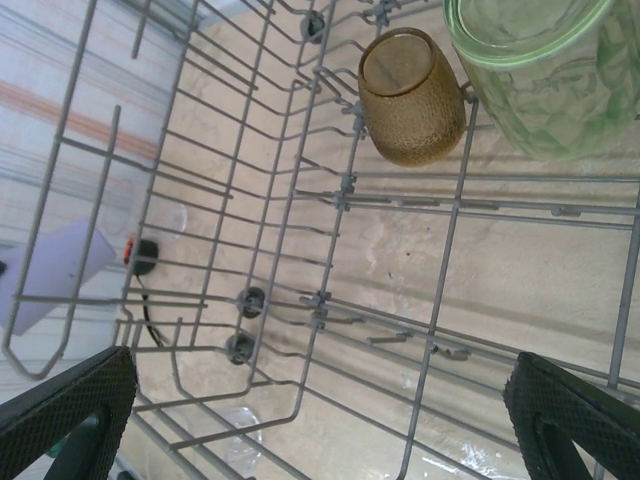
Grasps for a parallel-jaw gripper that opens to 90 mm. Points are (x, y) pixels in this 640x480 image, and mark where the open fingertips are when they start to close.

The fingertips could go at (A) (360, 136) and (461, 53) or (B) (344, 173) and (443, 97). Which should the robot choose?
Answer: A

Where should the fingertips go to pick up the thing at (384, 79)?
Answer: [[357, 114], [456, 53]]

